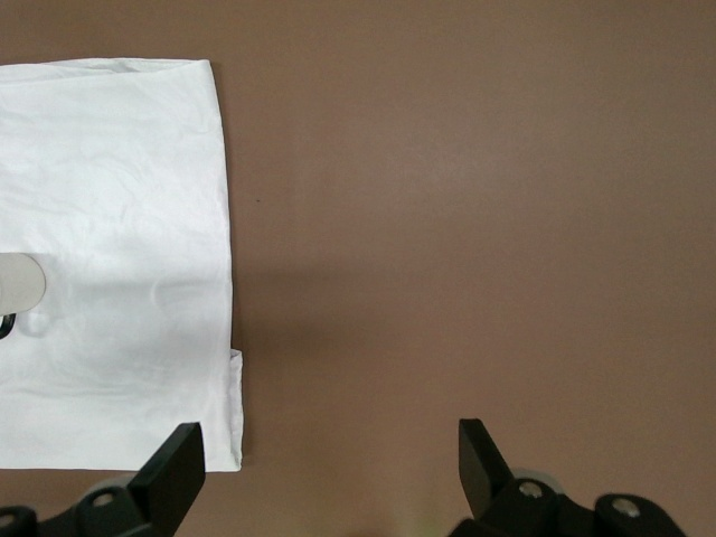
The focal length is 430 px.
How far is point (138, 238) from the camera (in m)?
0.623
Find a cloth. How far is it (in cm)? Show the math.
Pixel: (115, 200)
Edges: (121, 59), (121, 469)
Size in pixels = 469 − 59 = 410 px
Physical size ≈ 59.9 cm
Depth = focal length × physical size / size in pixels = 430 × 59.9 / 410 = 62.8 cm
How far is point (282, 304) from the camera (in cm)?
63.8
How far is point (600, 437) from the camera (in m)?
0.648
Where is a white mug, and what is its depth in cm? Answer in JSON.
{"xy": [20, 273], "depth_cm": 58.0}
